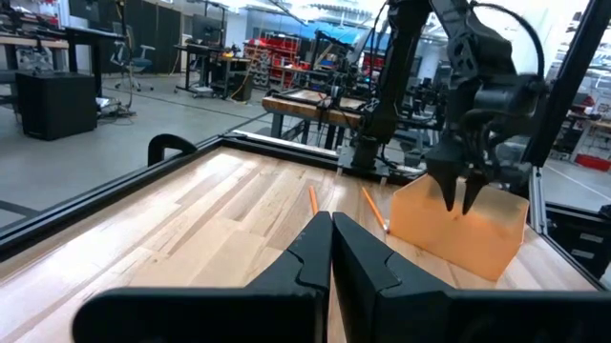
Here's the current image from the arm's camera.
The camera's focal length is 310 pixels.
| 3D dist the spot at <138, 220> to the spot at <582, 46> | 0.8m |
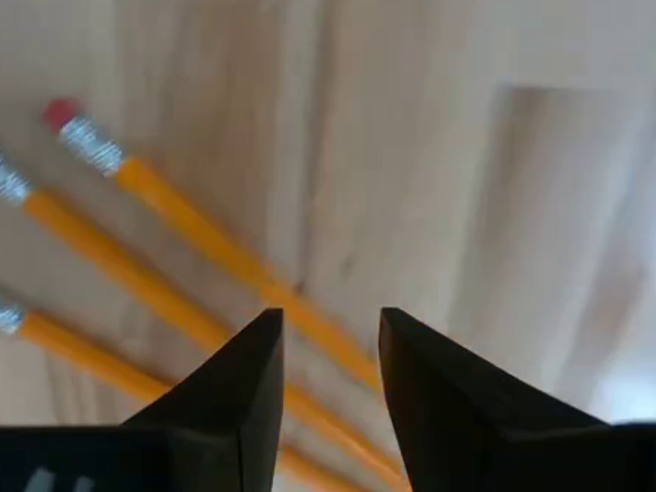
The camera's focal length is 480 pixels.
| 3D dist the spot at <457, 273> to the spot at <87, 68> | 0.1m |
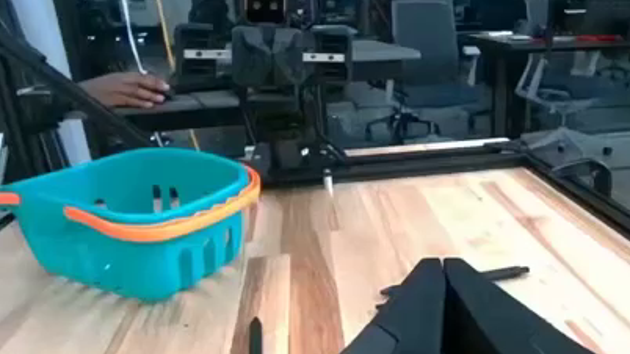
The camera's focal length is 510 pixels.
| 3D dist the spot at <605, 201> to the spot at <144, 155> | 0.6m |
